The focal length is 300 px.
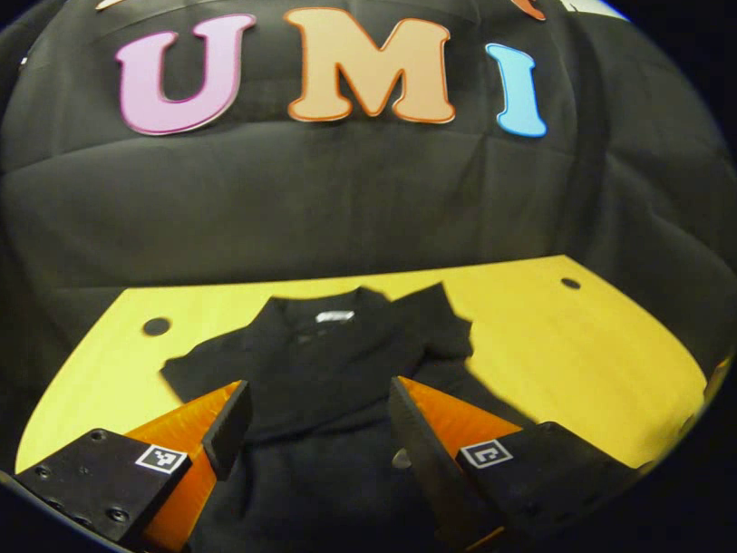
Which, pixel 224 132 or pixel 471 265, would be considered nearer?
pixel 224 132

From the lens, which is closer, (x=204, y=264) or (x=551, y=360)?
(x=551, y=360)

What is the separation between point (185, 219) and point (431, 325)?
0.465 metres

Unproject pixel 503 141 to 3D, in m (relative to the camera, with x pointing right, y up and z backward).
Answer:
(0.332, 0.342, -0.550)

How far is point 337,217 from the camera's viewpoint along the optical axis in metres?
0.542

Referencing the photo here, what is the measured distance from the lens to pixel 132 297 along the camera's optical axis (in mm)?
395

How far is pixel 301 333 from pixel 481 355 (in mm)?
253

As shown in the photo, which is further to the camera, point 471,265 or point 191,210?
point 471,265

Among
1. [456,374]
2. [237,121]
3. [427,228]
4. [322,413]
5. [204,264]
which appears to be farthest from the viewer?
[427,228]

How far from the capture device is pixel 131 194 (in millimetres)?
377

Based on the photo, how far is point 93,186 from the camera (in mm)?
335

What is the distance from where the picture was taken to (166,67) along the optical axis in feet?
0.948

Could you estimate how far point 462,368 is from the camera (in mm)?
333

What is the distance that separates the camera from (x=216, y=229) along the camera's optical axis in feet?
1.546

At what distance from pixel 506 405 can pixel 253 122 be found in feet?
1.994

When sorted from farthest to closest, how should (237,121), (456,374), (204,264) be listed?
(204,264) → (237,121) → (456,374)

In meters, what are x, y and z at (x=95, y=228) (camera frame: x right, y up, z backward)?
(-0.535, 0.101, -0.369)

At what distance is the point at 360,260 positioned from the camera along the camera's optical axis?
1.974 feet

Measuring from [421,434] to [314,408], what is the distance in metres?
0.195

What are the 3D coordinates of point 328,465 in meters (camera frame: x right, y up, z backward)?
(-0.026, -0.194, -0.205)

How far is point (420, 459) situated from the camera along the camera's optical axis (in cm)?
8.8

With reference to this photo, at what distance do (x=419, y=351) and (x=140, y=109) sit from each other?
649 mm

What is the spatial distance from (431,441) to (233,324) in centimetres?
37.4
